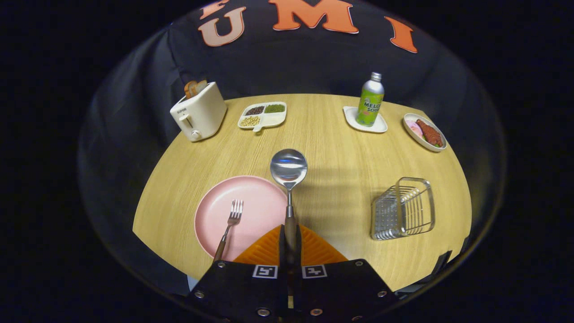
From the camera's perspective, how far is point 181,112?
1.029 feet

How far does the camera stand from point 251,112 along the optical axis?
0.480 meters

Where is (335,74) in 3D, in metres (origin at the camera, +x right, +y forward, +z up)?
(0.198, 0.508, 0.478)

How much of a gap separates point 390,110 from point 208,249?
29.64 inches

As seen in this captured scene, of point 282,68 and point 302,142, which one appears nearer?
point 302,142

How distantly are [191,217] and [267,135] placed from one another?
0.329 meters

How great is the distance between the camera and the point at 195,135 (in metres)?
0.393

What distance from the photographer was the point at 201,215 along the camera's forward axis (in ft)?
0.831

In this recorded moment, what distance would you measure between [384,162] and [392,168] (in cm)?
2.7

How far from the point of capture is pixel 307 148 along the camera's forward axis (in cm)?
36.9

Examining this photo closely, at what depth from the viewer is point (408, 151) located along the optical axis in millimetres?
319

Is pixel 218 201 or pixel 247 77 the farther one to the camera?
pixel 247 77

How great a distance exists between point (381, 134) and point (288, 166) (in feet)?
1.196

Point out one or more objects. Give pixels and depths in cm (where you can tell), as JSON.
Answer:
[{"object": "fork", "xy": [231, 221], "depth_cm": 25.5}, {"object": "wire cutlery holder", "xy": [403, 208]}, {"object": "spoon", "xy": [289, 179], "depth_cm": 15.6}, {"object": "pink plate", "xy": [260, 197], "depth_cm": 28.8}, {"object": "table", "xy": [332, 148], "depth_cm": 36.0}]

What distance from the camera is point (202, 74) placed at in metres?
0.586

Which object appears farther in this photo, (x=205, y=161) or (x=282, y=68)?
(x=282, y=68)

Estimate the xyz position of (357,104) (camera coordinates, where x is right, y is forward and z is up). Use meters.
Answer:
(0.263, 0.492, 0.286)

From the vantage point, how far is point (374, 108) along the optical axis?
12.90 inches
